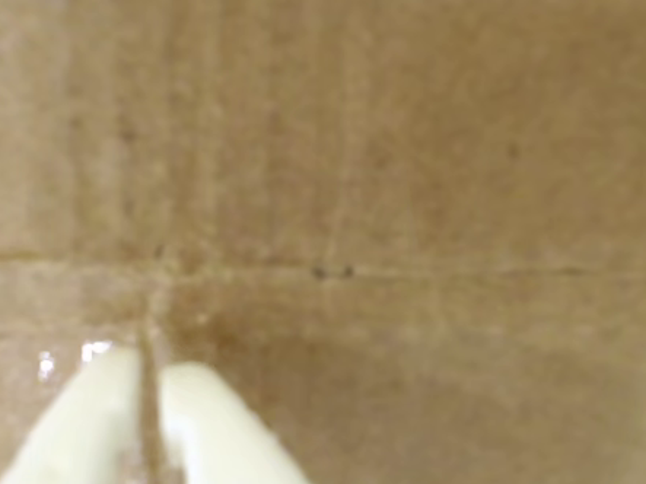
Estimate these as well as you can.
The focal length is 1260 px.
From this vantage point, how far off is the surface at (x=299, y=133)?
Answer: 0.112 m.
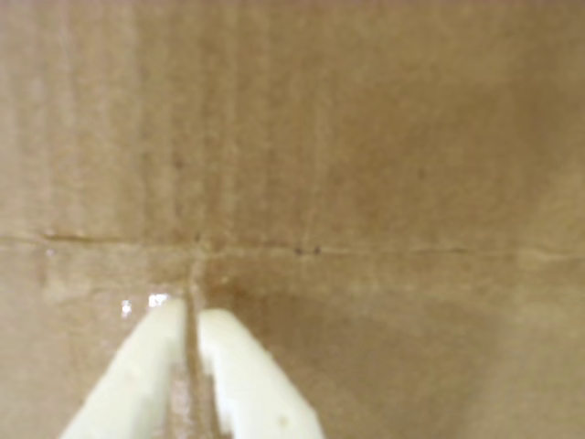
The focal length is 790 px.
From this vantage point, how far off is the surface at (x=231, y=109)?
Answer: 0.111 m.
